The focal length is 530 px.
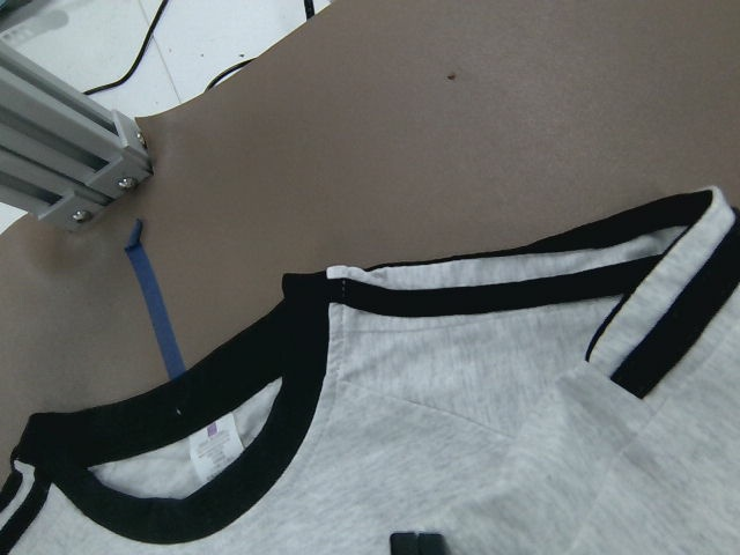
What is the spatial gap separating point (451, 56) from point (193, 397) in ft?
0.666

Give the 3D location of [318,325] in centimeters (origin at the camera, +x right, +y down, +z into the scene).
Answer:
(-2.3, 2.2, 23.4)

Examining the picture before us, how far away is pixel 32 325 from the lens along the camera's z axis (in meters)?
0.301

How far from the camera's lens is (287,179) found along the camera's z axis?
26.8 cm

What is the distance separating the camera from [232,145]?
283 mm

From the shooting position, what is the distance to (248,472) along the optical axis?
9.28 inches

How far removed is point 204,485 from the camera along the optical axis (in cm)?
24.2

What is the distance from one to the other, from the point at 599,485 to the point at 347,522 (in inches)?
3.89

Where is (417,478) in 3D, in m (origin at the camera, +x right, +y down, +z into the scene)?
(0.018, 0.080, 0.212)

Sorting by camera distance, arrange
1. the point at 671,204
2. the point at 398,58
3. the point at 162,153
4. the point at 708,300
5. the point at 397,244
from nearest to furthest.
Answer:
the point at 708,300 → the point at 671,204 → the point at 397,244 → the point at 398,58 → the point at 162,153

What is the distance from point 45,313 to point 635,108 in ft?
1.036

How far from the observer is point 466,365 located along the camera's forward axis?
214 mm

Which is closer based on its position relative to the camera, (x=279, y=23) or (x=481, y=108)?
(x=481, y=108)

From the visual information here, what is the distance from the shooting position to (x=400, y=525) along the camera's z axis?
210 mm

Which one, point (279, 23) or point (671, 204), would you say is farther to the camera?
point (279, 23)

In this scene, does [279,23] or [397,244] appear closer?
[397,244]

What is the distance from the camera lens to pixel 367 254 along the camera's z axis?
245 millimetres

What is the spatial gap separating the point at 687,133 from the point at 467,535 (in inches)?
6.87

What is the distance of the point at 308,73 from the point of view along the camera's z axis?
10.93 inches

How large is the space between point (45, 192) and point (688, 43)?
1.006 feet

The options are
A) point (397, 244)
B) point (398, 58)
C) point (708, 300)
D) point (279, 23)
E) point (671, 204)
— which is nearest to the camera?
point (708, 300)

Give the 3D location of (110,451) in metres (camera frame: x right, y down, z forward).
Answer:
(-0.128, 0.086, 0.262)

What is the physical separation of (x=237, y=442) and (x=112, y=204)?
0.152m
